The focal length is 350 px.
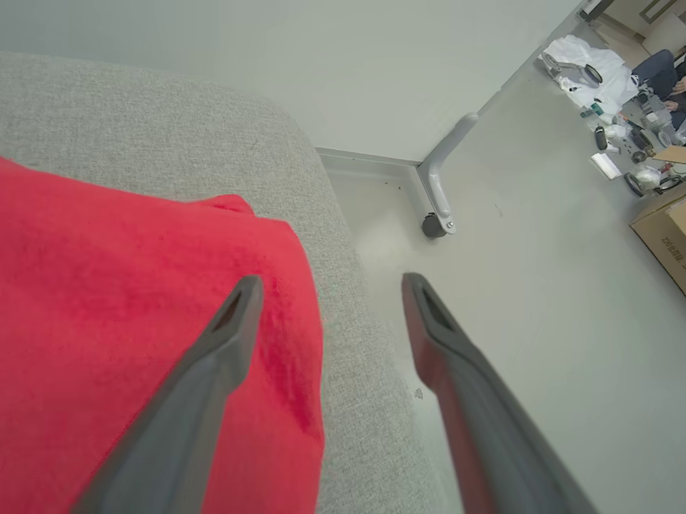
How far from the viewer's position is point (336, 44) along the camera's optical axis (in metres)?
0.576

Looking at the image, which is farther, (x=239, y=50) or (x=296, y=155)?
(x=239, y=50)

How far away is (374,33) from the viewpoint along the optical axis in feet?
1.906

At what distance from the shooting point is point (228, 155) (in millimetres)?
265

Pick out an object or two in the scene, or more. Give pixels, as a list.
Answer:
- caster (436, 214)

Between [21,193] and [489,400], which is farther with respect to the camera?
[21,193]

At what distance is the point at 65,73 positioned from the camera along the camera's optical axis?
0.768ft

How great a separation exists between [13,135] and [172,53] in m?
0.376

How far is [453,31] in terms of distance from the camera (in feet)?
2.058

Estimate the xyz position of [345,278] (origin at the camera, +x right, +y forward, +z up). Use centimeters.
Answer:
(0.2, 25.9, -1.6)

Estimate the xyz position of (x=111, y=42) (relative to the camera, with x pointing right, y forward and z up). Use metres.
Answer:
(-0.319, 0.447, 0.297)

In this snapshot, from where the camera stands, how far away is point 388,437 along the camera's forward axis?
213mm

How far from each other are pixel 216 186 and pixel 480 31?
0.637 metres

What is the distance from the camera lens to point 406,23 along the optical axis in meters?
0.584

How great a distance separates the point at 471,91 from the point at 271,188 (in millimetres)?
613

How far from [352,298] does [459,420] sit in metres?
0.185

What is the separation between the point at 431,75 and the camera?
2.247 ft
